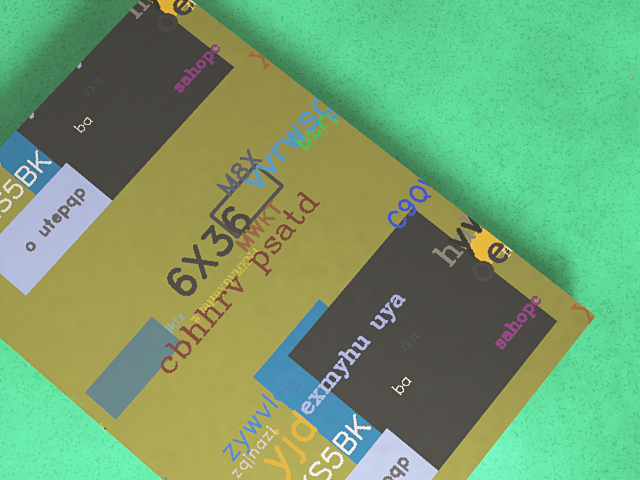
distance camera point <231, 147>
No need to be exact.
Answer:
0.49m
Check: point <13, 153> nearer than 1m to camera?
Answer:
yes
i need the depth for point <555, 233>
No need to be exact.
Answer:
0.50m
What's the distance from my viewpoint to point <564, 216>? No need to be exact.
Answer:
0.50m
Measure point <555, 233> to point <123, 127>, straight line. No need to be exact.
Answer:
0.18m
